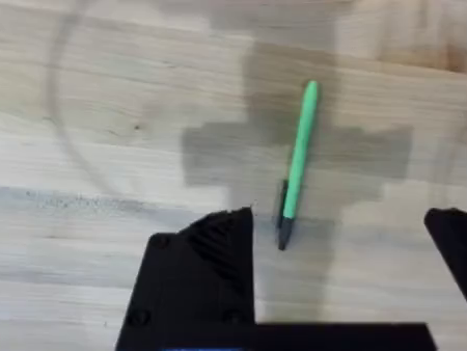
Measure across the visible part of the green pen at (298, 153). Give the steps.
Real size ≈ 14.4 cm
Edges: (279, 248), (313, 81)
Apparent size = √((313 − 279)² + (248 − 81)²) = 170 px
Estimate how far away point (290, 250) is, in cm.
34.6
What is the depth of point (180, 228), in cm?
33.1
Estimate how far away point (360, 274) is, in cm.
36.0
